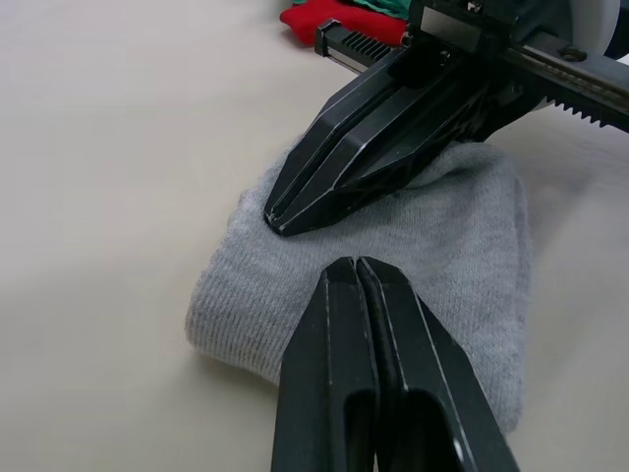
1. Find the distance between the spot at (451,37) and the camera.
About 11.9 cm
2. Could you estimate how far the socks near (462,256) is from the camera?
About 10.4 cm
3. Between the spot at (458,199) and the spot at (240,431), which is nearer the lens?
The spot at (240,431)
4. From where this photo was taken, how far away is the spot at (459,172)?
About 13.4 cm
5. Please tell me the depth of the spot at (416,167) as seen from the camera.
About 12.1 cm
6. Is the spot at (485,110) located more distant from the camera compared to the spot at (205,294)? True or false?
True
